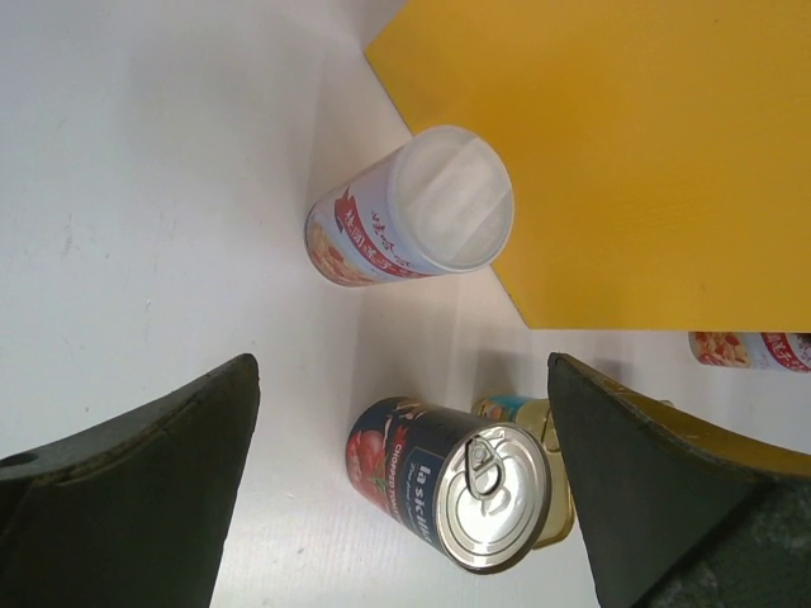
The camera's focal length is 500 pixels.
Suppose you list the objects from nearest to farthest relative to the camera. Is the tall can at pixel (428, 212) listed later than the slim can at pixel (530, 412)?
no
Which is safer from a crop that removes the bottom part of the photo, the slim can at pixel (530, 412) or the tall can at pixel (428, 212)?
the tall can
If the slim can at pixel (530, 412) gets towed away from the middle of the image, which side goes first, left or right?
right
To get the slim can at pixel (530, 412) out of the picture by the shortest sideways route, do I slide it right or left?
right
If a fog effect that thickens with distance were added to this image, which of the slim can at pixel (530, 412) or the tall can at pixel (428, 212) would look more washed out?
the slim can
